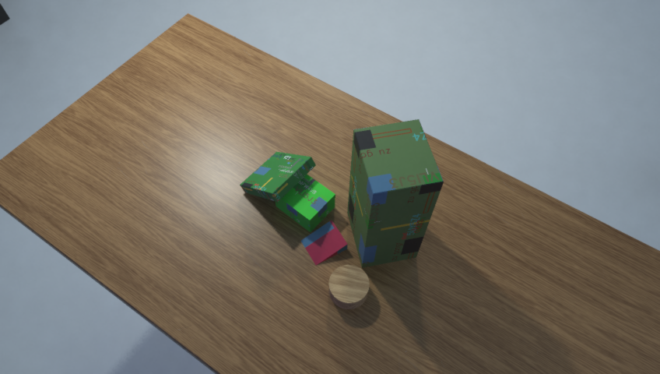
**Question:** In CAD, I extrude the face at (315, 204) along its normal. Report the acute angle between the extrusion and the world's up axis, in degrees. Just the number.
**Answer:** 0

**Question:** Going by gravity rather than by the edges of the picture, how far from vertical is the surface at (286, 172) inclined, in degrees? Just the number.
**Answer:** 55

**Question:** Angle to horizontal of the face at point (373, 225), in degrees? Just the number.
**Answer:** 90

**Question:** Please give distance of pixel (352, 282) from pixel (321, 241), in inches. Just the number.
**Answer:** 3

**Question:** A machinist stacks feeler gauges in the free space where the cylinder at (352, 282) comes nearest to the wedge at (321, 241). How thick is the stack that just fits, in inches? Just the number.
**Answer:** 1

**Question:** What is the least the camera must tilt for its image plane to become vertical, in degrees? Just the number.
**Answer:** 57

